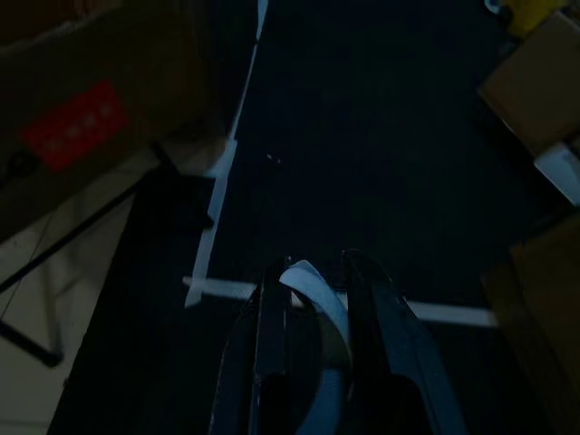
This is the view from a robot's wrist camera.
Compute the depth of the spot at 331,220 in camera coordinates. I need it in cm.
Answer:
About 84.7 cm
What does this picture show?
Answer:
It shows a dimly lit view from behind a dark gripper, looking over a dark surface marked with pale tape lines and surrounded by cardboard boxes.
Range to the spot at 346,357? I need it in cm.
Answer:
About 7.5 cm
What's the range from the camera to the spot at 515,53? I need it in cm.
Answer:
About 90.8 cm
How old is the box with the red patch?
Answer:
The photo can't tell me that.
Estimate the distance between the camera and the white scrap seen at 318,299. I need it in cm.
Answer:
About 8.0 cm
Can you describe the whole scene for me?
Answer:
The scene is very dark, with a black gripper at the bottom pointing over a dark surface marked with strips of pale tape. Brown boxes sit on the left and right, and the one on the left has a red patch with pale markings. Thin dark legs stand over a pale tiled floor at the lower left.
